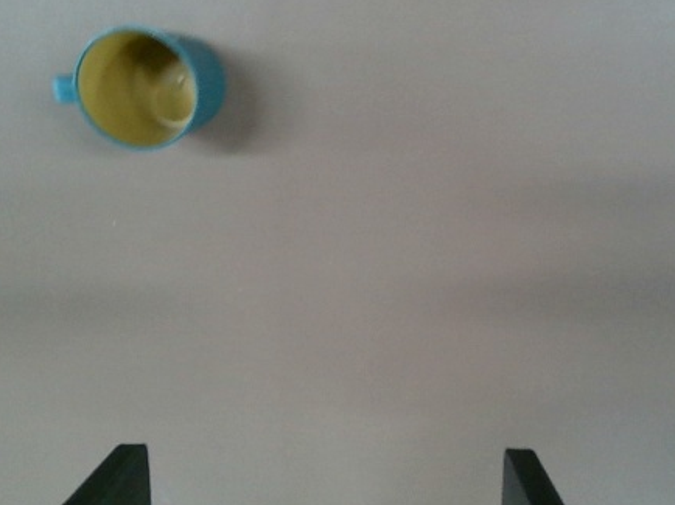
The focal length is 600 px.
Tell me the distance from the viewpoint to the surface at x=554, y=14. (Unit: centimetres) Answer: approximately 46.1 cm
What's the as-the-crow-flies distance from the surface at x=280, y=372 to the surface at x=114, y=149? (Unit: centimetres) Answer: approximately 24.8 cm
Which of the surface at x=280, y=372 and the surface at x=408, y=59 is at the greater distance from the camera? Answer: the surface at x=280, y=372
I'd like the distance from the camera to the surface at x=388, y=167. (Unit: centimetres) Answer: approximately 50.7 cm
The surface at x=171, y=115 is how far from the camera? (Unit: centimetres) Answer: approximately 50.4 cm
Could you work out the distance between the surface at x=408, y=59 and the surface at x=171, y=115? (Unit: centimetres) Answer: approximately 20.0 cm
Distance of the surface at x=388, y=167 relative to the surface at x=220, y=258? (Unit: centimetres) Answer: approximately 17.0 cm
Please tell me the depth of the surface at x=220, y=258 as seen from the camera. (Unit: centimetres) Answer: approximately 54.2 cm
